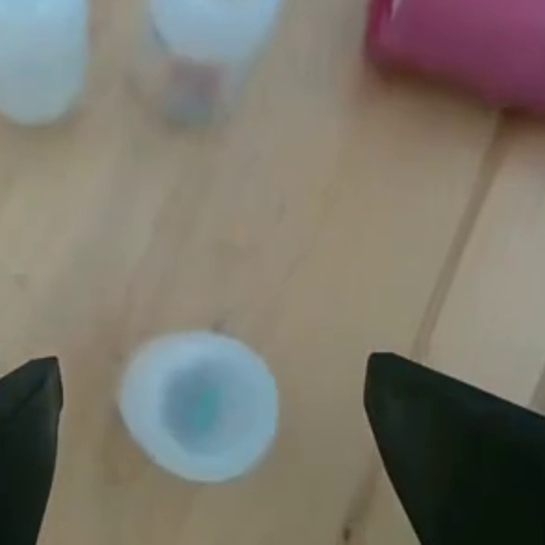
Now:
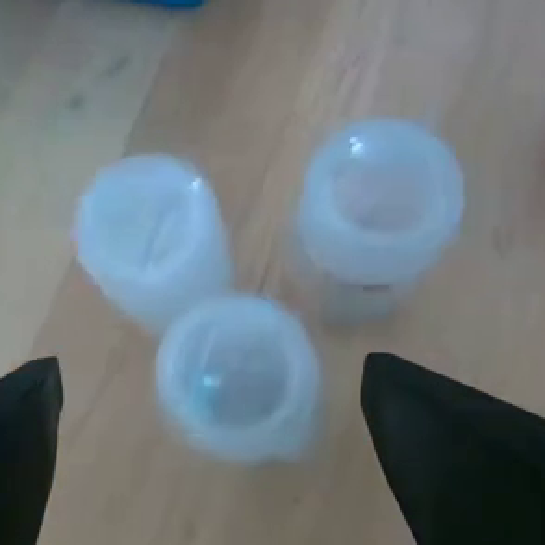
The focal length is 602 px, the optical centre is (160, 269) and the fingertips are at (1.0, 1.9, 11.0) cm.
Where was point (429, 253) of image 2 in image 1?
[256, 30]
